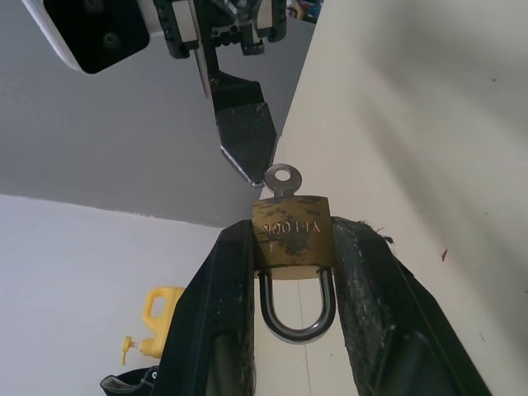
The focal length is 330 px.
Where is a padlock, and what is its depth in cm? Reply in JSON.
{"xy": [292, 224], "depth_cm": 9.3}
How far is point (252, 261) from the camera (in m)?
0.08
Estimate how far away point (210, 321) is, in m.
0.06
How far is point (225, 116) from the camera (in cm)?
14.4
